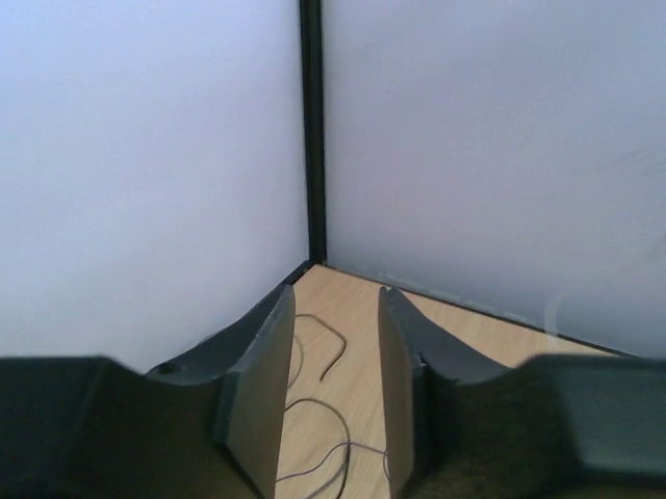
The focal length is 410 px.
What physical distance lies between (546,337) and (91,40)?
68.3cm

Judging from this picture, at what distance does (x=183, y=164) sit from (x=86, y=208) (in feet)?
0.439

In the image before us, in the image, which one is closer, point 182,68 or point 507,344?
point 182,68

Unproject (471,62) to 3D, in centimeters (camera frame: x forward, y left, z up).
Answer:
(56.0, -19.7, 25.9)

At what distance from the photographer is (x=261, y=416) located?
88 millimetres

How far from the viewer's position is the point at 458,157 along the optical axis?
0.631m

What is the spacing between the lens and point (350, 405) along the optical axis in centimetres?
51.4

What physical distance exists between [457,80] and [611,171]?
24.3 centimetres

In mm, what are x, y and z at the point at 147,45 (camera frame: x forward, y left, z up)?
(428, 194, 216)

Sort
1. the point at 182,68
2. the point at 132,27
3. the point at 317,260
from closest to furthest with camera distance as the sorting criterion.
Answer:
1. the point at 132,27
2. the point at 182,68
3. the point at 317,260

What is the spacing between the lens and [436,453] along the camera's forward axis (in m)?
0.063

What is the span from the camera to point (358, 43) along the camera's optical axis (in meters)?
0.626

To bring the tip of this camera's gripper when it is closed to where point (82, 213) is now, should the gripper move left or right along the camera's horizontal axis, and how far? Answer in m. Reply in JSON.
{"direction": "left", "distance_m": 0.245}

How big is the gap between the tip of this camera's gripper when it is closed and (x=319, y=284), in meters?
0.592

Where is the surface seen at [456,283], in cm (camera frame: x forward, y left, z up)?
(74.2, -23.1, -6.3)

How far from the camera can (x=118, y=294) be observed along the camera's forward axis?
1.533ft

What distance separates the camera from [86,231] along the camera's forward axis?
417 mm

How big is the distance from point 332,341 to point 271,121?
35.8cm

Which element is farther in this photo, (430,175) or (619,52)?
(430,175)

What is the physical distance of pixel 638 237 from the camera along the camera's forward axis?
55.9 centimetres

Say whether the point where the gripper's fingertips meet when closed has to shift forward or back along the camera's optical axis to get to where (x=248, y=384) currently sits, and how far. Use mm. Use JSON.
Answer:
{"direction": "back", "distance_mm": 74}

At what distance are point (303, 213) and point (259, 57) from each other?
0.301 metres

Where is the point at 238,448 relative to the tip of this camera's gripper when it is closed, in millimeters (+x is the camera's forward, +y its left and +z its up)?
(-81, 9, -16)

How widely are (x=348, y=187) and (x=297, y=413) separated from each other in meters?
0.416

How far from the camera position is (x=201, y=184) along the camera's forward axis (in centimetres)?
54.4

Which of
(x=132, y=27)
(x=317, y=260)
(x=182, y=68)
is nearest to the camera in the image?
(x=132, y=27)

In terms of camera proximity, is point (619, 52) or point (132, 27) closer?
point (132, 27)
